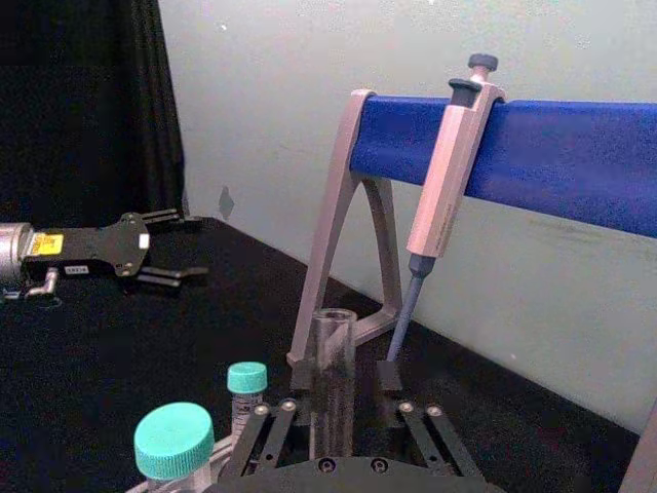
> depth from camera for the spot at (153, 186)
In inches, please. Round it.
38 in.
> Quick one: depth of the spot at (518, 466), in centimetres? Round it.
31 cm.
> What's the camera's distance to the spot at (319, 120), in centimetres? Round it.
57 cm.
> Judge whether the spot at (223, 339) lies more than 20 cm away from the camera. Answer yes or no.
Yes.
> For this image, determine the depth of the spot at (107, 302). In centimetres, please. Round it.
54 cm.
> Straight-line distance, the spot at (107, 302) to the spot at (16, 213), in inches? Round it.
18 in.
